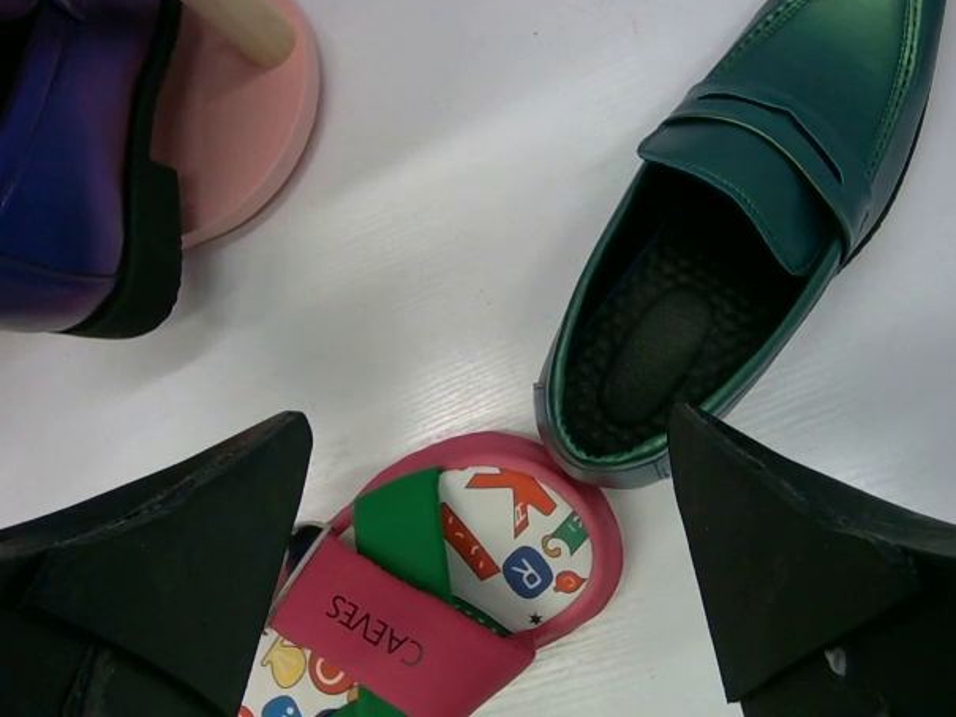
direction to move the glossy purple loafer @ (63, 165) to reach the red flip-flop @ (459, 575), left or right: right
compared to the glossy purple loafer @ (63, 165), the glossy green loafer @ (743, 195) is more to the right in this shot.
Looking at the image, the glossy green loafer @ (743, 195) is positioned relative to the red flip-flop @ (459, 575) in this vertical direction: up.
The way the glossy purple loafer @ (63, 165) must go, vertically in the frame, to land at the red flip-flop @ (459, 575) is down.
